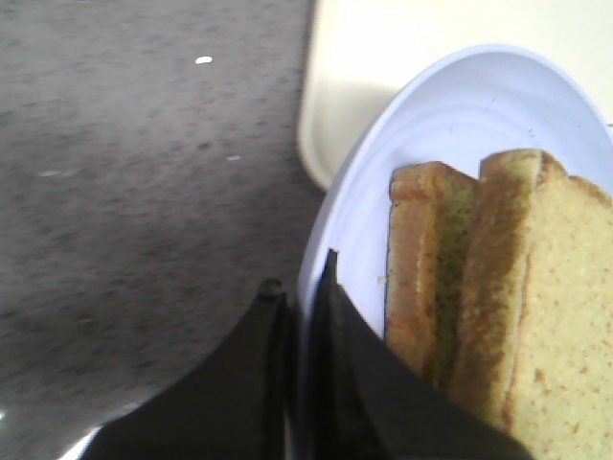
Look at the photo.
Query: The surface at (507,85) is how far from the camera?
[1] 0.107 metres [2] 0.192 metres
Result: [2] 0.192 metres
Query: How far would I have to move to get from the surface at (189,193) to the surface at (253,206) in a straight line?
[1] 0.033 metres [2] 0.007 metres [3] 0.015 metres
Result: [1] 0.033 metres
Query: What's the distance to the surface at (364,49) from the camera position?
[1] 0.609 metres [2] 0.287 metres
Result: [2] 0.287 metres
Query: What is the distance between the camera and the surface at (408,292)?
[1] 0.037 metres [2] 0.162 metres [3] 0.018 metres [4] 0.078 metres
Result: [2] 0.162 metres
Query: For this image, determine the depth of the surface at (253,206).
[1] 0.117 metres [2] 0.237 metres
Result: [2] 0.237 metres
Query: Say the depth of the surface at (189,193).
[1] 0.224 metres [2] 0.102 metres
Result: [1] 0.224 metres
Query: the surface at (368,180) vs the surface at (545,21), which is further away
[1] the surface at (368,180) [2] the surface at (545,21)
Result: [2] the surface at (545,21)
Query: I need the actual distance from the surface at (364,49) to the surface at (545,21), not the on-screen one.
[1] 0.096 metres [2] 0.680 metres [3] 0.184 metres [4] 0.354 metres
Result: [3] 0.184 metres
